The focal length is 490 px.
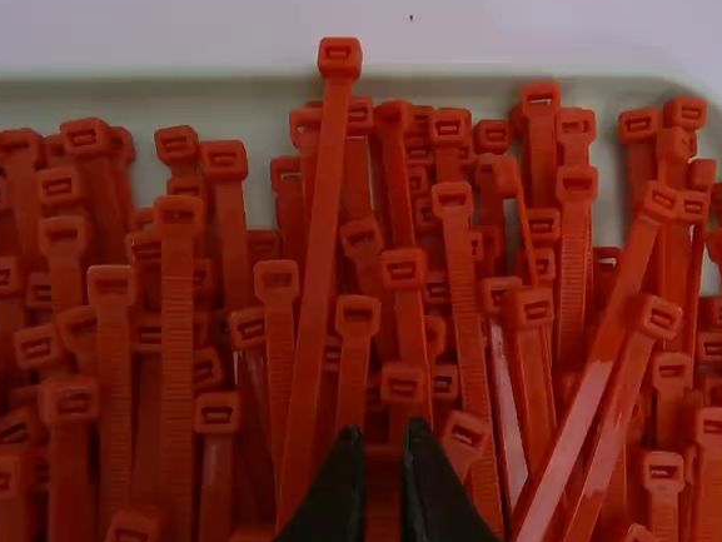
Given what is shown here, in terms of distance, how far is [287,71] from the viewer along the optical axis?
118 millimetres

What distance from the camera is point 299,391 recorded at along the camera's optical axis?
100mm

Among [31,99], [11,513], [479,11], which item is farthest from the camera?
[479,11]

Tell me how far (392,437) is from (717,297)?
9.9 cm

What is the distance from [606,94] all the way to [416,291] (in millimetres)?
81

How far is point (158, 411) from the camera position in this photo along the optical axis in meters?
0.099

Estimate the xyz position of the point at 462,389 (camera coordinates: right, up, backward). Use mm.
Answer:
(22, -25, -103)

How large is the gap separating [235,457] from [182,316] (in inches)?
1.21

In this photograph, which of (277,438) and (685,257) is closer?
(277,438)

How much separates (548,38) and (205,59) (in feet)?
0.318

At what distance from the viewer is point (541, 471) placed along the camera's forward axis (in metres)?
0.101

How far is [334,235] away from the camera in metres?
0.107

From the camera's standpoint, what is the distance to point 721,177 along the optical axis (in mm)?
131

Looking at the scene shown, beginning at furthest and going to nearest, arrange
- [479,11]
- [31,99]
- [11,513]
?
[479,11] > [31,99] > [11,513]

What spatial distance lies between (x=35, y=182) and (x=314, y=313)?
69 millimetres

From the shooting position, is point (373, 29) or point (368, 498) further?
point (373, 29)

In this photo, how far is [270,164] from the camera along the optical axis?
116 mm

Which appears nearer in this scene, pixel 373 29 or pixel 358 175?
pixel 358 175

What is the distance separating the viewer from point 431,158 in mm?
118

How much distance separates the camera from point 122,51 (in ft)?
0.416

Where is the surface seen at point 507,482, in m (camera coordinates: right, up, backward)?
(0.031, -0.045, -0.102)

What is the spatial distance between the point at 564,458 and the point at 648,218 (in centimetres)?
5.9

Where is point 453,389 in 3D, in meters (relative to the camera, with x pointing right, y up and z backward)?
(0.020, -0.025, -0.102)
